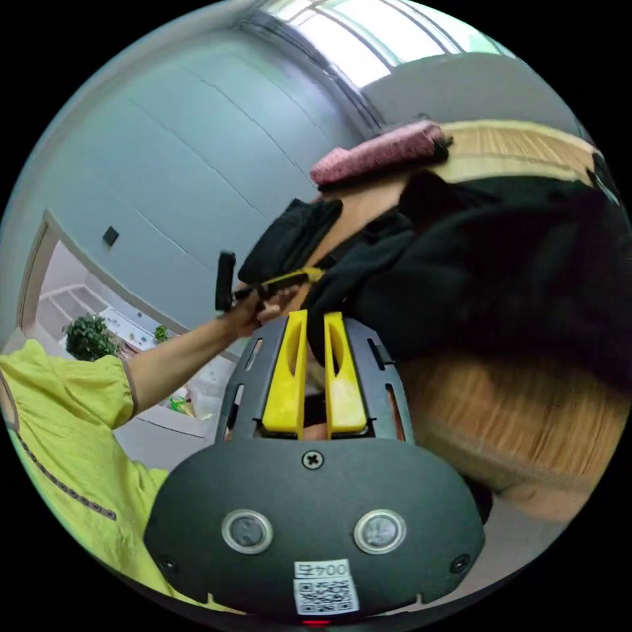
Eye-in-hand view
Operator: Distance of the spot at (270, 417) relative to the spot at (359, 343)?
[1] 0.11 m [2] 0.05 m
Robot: [2]
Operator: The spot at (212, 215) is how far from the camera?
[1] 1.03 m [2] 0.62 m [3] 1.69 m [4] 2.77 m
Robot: [1]
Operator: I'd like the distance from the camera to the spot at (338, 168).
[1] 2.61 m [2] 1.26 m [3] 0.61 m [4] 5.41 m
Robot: [3]
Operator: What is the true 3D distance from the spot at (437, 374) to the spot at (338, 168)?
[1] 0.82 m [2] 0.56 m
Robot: [1]
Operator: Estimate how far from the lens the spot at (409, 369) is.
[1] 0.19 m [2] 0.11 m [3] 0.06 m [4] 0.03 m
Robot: [1]
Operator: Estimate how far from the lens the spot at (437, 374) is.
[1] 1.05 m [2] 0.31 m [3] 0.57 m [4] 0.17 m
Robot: [4]
